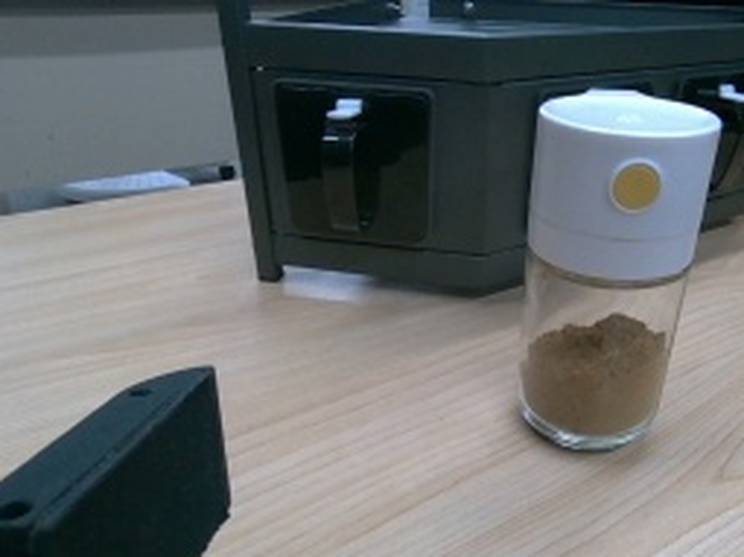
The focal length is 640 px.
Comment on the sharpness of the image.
The image is a little soft and grainy, but the main objects are still easy to make out.
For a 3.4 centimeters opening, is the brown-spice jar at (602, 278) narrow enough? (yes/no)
No.
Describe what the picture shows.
A clear container of brown powder with a white top stands on a light wood-grain surface in front of a dark rack holding black, handled drawers or containers, with part of a dark gripper at the lower left.
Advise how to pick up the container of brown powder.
Grip it gently but firmly around its sides and keep it upright, since the body is clear and looks like glass.
